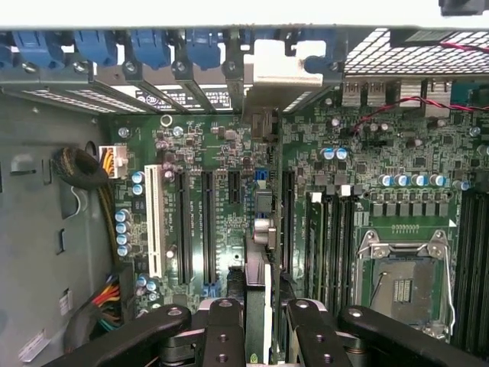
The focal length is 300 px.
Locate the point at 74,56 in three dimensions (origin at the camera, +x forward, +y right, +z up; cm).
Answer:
(11.6, -6.6, 5.1)

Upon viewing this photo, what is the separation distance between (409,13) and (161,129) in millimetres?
185

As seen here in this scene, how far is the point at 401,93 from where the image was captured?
19.8 cm

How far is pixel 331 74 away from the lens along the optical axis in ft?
0.393

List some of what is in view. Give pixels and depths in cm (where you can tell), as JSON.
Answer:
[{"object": "CPU socket", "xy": [401, 282], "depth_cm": 24.3}, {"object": "gpu", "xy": [261, 229]}]

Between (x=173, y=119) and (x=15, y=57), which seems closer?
(x=15, y=57)

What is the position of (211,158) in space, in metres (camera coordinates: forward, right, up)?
(0.233, -0.025, 0.022)

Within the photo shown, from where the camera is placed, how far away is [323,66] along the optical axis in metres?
0.116

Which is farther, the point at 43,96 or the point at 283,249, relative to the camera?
the point at 283,249

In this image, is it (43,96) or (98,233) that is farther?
(98,233)

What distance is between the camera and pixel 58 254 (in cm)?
17.8

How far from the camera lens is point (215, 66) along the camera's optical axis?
0.382 feet

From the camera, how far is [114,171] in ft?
0.689

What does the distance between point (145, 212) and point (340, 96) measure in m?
0.171

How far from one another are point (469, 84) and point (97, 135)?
0.893ft

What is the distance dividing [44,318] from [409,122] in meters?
0.274

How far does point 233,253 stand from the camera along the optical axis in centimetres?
24.0

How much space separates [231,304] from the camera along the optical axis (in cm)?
10.7
